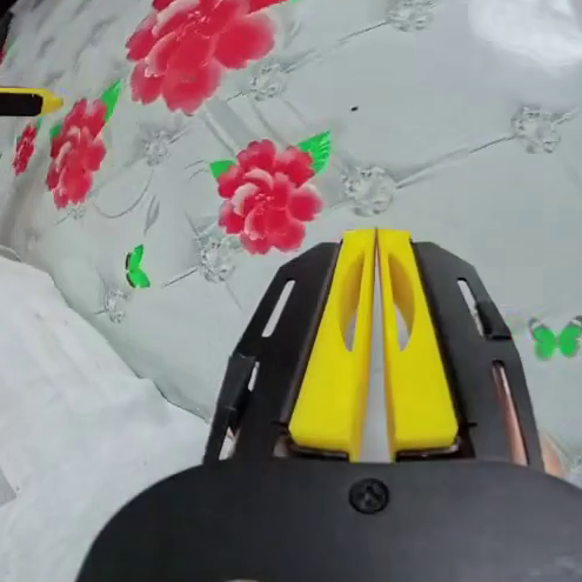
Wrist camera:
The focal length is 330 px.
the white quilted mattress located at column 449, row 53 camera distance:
151 mm
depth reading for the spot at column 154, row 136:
240 mm
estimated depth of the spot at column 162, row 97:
236 mm
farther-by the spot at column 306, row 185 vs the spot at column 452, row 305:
115 mm
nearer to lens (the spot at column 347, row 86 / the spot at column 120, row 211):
The spot at column 347, row 86
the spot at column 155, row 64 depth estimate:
239 mm
